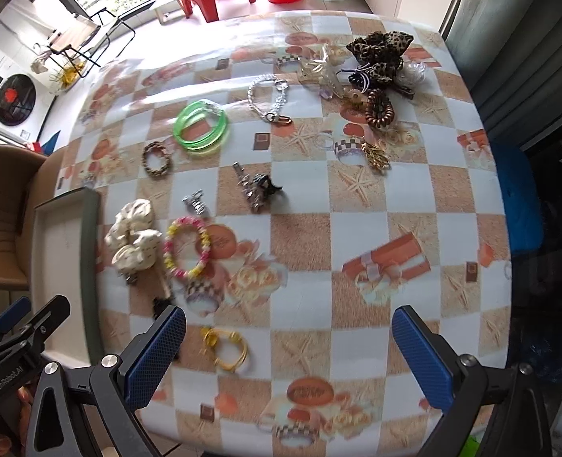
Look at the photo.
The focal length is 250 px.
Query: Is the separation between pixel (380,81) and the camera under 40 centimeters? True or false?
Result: true
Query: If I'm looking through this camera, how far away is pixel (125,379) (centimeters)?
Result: 6.1 centimeters
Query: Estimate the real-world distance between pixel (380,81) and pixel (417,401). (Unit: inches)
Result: 16.1 inches
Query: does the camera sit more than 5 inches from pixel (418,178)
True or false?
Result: true
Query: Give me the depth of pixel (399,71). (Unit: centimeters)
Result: 27.3 centimeters
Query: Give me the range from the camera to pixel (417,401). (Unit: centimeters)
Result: 20.8 centimeters
